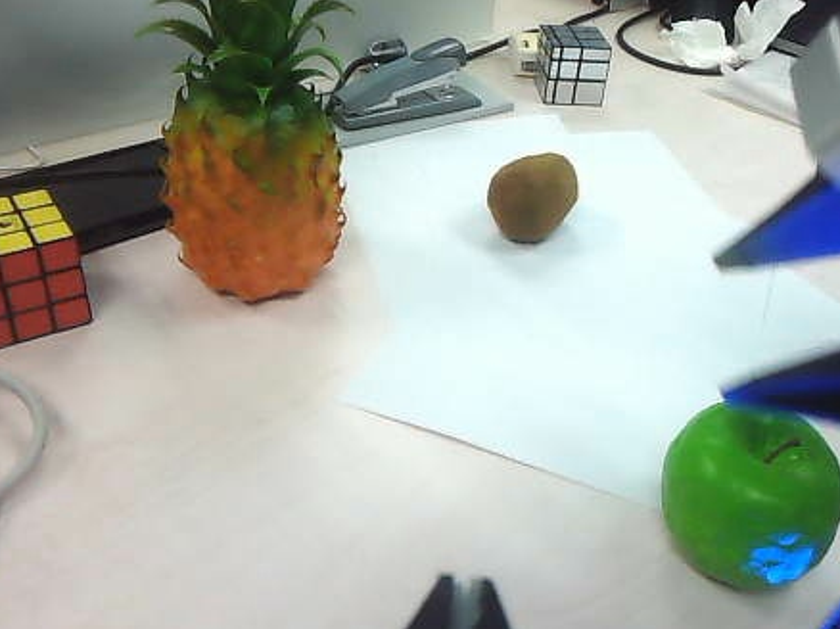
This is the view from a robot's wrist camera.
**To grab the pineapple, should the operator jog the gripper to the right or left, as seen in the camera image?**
left

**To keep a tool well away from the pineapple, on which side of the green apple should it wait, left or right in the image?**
right

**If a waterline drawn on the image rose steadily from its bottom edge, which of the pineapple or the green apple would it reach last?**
the pineapple

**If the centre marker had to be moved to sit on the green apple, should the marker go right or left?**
right

